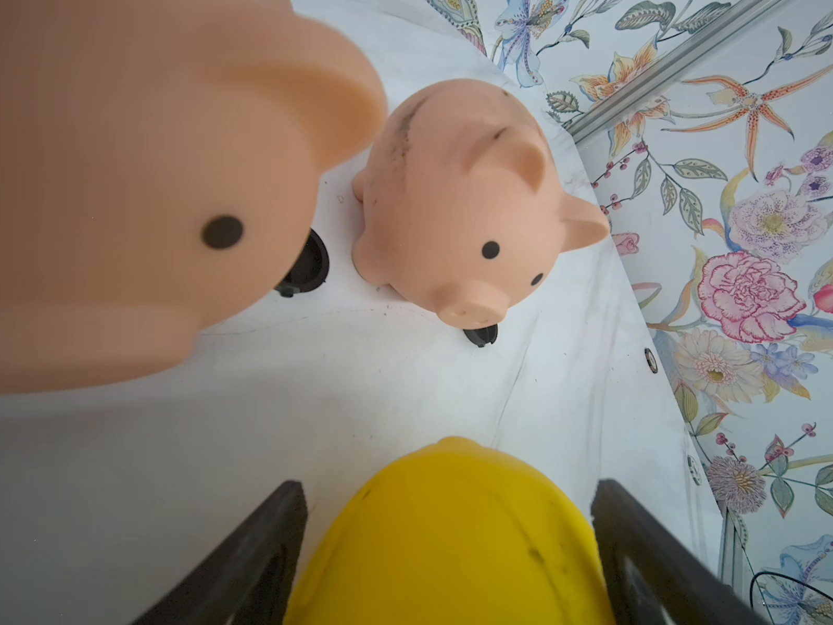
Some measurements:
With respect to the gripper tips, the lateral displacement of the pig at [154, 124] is 1.7 inches to the left.
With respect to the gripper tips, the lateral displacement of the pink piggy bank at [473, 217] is 0.4 inches to the right.
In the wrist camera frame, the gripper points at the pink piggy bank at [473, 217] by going up.
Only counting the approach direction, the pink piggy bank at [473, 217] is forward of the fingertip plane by 3.0 inches.
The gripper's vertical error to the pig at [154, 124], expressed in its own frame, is 3.4 inches up.
